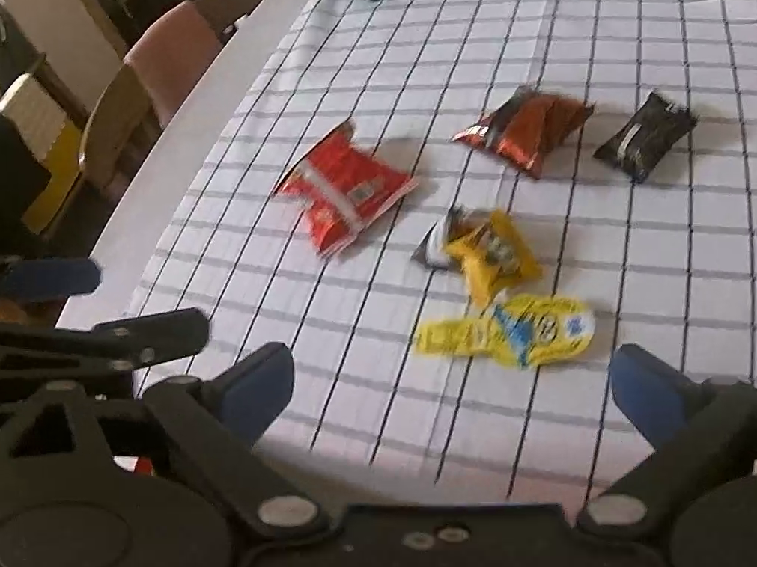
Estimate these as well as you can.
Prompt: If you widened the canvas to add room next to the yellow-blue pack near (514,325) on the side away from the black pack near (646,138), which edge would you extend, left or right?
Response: left

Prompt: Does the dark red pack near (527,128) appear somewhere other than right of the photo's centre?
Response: no

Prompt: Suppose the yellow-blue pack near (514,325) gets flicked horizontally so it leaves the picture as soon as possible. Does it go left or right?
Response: right

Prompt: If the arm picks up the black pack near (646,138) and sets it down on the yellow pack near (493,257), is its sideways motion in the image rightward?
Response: no

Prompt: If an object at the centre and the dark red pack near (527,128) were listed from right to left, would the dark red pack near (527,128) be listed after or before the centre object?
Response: before

